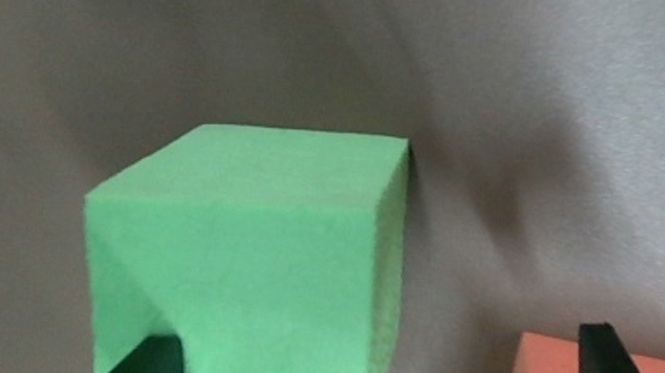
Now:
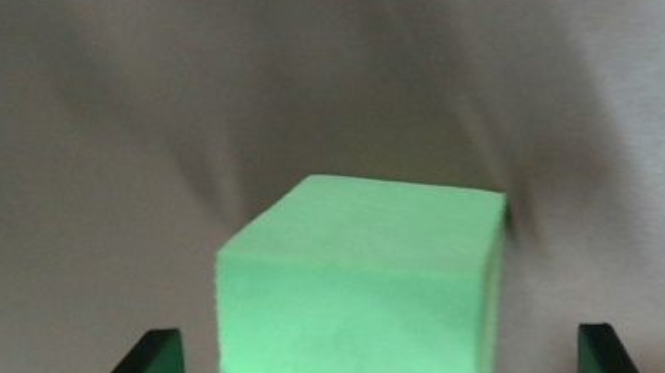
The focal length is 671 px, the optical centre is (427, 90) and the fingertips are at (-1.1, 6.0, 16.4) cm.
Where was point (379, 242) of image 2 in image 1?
[267, 176]
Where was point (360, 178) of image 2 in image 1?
[256, 127]
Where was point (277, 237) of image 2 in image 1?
[156, 179]
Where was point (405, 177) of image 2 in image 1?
[304, 125]
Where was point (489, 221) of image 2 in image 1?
[390, 163]
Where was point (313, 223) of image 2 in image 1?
[199, 166]
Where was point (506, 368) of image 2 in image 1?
[407, 316]
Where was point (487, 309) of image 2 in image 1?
[386, 251]
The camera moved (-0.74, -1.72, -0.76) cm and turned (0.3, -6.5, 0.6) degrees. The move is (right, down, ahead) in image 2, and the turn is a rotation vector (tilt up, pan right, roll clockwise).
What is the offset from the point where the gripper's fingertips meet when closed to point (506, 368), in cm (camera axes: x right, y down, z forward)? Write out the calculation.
Match in image 1: (407, 316)
Lens distortion: small
Corrected for the turn = (407, 316) rotated by (-0.3, 6.5, -0.6) degrees = (486, 320)
Shift in y = 320 − 368 = -48 px
Pixels from centre = 320 − 90 = 230 px
Depth = (focal length × move down − pixels from centre × move ahead) ÷ shift = (671 × (-1.72) − 230 × (-0.76)) ÷ (-48) = (-1154.12 − (-174.8)) ÷ (-48) = -979.32 ÷ (-48) = 20.4 cm
Right of the camera = (x − centre x) × depth ÷ focal length = (506 − 427) × 20.4 ÷ 671 = 2.4 cm
Down from the camera = (y − centre y) × depth ÷ focal length = (368 − 90) × 20.4 ÷ 671 = 8.5 cm
From the fingertips = (right, down, depth) − fingertips = (2.4, 8.5, 20.4) − (-1.1, 6.0, 16.4) = (3.5, 2.5, 4.0) cm
Between the fingers? no
